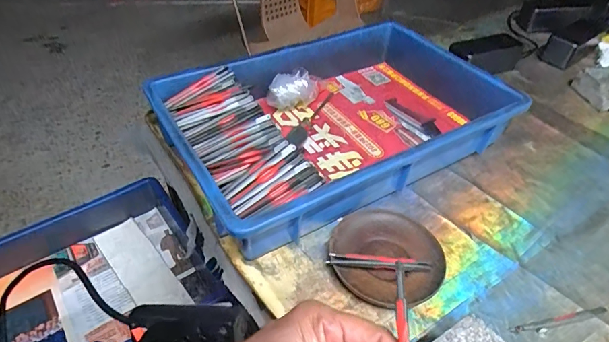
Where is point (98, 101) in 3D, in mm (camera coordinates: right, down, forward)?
(-761, -255, 1447)

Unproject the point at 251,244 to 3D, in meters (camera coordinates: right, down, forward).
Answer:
(-0.051, 0.071, 0.380)

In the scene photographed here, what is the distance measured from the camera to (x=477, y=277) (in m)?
0.398

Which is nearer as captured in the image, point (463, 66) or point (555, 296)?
point (555, 296)

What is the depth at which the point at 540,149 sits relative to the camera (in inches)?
22.01

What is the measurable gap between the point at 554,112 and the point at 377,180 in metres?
0.393

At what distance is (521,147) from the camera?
56.1 centimetres

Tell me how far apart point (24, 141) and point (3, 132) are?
0.221 feet

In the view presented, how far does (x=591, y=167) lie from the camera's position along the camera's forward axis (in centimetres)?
53.7

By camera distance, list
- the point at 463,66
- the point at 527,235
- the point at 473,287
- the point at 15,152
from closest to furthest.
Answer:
the point at 473,287 < the point at 527,235 < the point at 463,66 < the point at 15,152

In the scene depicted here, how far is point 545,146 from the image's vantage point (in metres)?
0.564

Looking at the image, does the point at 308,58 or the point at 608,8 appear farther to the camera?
the point at 608,8

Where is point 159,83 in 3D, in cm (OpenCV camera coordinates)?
(-18.3, -11.0, 49.6)

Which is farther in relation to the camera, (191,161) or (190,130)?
(190,130)

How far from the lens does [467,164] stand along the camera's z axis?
53.2 centimetres

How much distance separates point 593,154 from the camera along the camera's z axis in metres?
0.558

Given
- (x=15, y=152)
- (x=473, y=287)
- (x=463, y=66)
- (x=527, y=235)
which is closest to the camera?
(x=473, y=287)

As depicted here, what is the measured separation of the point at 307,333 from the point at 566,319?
0.303 meters

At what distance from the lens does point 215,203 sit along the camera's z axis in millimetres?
350

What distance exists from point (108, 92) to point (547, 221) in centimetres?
144.6

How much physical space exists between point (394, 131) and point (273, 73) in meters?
0.196

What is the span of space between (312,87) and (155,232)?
0.378 m

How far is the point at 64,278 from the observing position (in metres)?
0.621
